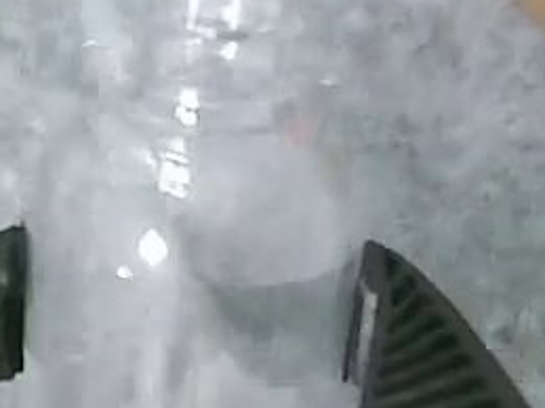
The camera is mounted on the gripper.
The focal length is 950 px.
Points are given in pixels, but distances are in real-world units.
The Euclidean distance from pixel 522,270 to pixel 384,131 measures 4 cm.
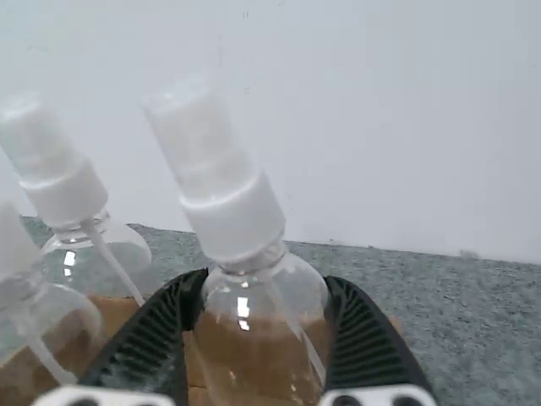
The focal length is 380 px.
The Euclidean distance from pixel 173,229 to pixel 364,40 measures 24 cm.
